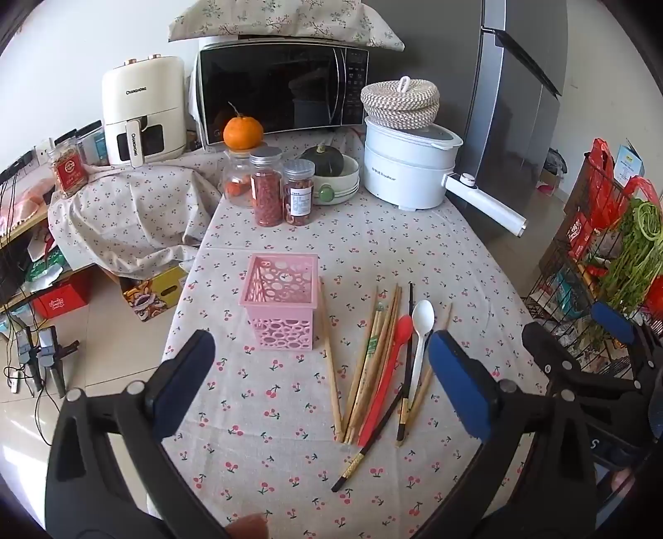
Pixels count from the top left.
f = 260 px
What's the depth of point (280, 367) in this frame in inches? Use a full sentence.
The picture puts point (280, 367) at a depth of 11.4 inches.
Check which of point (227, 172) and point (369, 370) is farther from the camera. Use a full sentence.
Checking point (227, 172) against point (369, 370), the farther from the camera turns out to be point (227, 172).
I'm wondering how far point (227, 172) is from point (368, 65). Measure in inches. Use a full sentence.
The distance separating point (368, 65) and point (227, 172) is roughly 19.3 inches.
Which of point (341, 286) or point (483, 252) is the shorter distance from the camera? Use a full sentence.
Of point (341, 286) and point (483, 252), the shallower in depth is point (341, 286).
